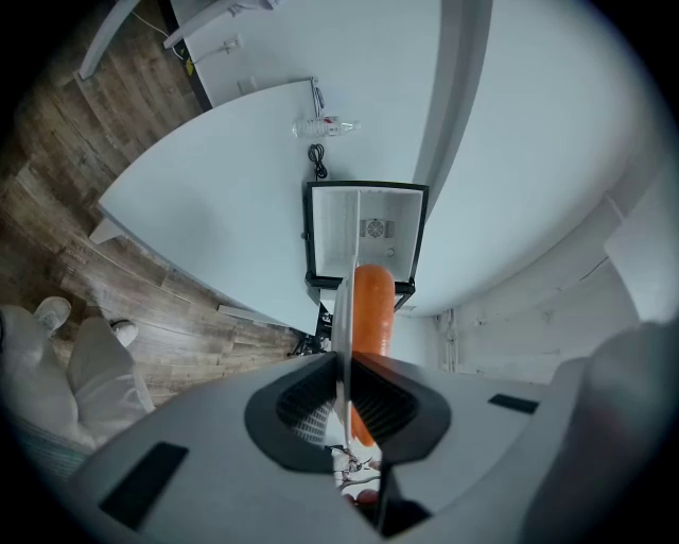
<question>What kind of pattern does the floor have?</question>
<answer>The floor has a wood-grain plank pattern in brown tones.</answer>
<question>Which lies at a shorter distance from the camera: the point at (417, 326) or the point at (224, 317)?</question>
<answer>The point at (224, 317)</answer>
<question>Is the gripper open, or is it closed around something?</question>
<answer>The gripper is closed around something.</answer>
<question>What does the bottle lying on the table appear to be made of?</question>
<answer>Clear plastic</answer>
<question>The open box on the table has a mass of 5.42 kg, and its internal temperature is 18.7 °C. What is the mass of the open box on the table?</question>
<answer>The open box has a mass of 5.42 kg.</answer>
